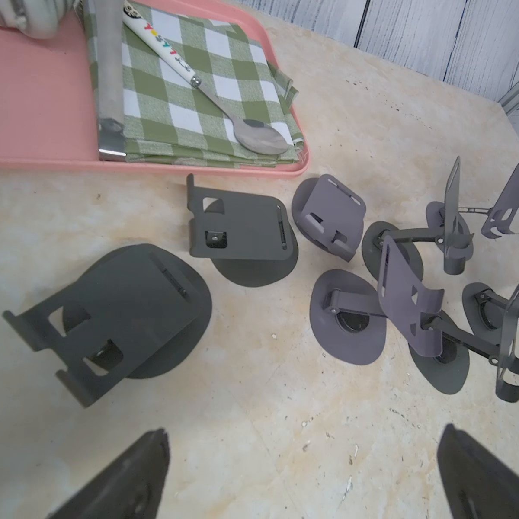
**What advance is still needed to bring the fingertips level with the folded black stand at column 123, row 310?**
83 mm

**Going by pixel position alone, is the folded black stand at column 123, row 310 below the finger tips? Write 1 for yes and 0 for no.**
0

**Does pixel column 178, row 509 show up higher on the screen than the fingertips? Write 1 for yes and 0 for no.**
0

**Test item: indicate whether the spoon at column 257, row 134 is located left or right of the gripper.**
Left

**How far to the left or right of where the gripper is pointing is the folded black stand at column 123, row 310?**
103 mm to the left

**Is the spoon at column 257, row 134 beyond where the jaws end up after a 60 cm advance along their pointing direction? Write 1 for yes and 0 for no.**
0

